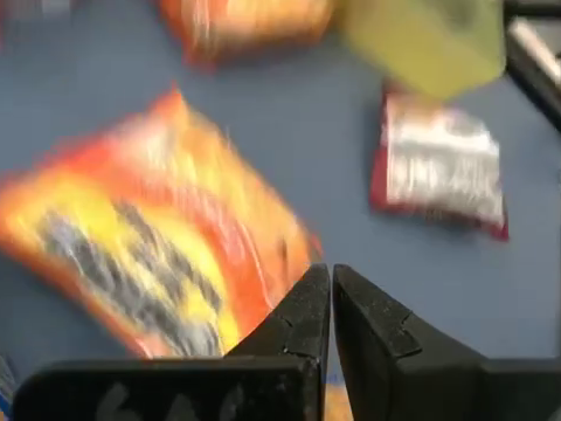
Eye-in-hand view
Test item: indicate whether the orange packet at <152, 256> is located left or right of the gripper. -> left
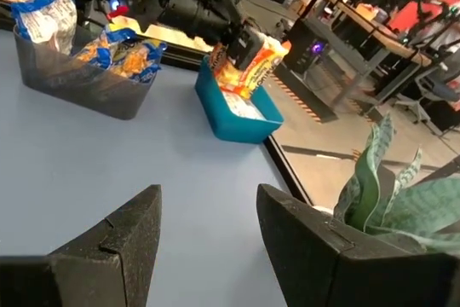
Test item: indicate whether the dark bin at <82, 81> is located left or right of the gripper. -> left
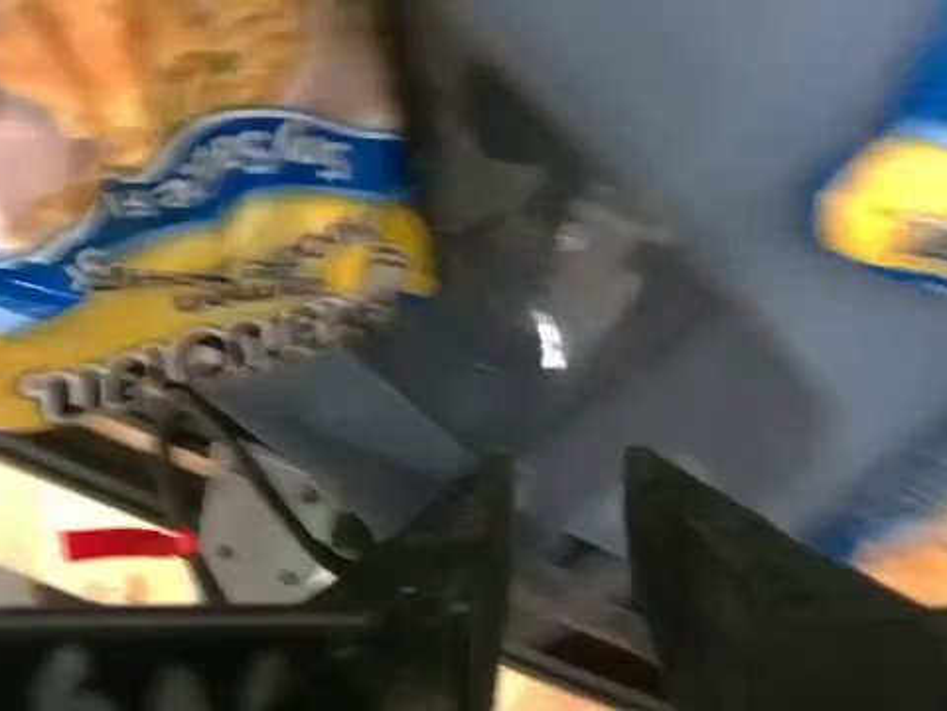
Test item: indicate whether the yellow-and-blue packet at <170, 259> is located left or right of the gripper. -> left
